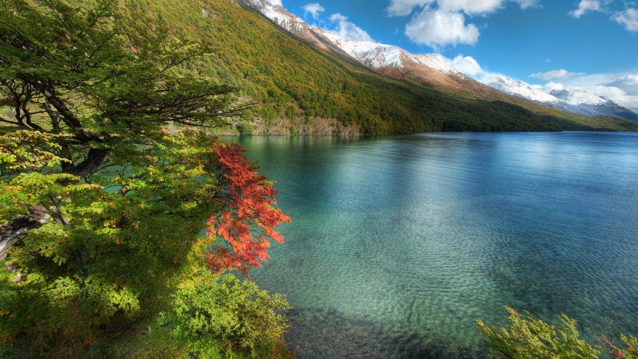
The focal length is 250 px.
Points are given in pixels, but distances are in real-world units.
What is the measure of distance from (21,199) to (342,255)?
46.3 feet

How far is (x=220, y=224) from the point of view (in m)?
12.6

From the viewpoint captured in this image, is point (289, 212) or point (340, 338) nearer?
point (340, 338)

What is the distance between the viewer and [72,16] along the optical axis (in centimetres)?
742

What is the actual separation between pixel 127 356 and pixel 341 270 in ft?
33.5

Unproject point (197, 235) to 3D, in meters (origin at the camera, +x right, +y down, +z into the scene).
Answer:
(-5.27, 2.42, 10.73)

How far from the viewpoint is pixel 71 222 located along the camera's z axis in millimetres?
7887

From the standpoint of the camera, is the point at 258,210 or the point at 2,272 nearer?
the point at 2,272

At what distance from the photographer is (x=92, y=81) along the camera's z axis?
7590mm

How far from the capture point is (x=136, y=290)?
7.29 m

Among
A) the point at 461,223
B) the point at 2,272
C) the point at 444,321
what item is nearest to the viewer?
the point at 2,272

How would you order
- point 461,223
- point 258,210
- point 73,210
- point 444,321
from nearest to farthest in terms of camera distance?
point 73,210
point 444,321
point 258,210
point 461,223

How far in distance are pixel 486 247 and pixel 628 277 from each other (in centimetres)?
706

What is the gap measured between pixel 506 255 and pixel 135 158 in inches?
874

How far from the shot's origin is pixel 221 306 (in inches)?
346

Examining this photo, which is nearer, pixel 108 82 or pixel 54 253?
pixel 54 253

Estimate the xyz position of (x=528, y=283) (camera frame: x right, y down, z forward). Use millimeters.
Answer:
(11830, 5854, 13945)

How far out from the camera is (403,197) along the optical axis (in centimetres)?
2859

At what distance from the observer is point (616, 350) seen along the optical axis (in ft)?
28.3

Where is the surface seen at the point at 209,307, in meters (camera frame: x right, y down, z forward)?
(-3.80, 4.43, 8.56)

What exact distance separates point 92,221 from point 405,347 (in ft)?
40.2

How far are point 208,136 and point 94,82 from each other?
720 centimetres

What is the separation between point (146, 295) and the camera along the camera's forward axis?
8070mm
